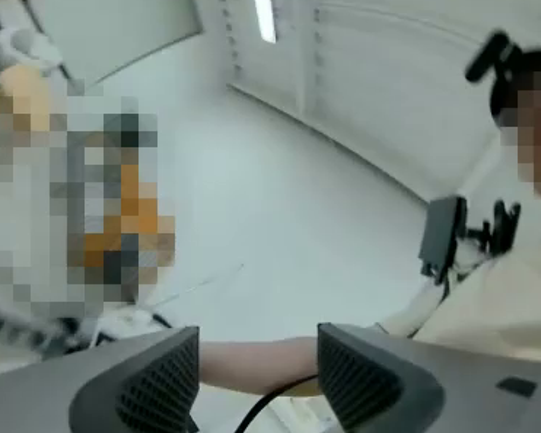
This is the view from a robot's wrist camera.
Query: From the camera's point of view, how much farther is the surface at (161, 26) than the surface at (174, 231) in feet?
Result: 1.3
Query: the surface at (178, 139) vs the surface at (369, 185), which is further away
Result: surface at (178, 139)
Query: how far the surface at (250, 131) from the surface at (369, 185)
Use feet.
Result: 5.5
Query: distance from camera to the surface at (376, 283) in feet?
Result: 5.2
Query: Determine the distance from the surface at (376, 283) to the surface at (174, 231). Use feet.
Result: 6.3
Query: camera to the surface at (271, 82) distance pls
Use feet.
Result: 10.0
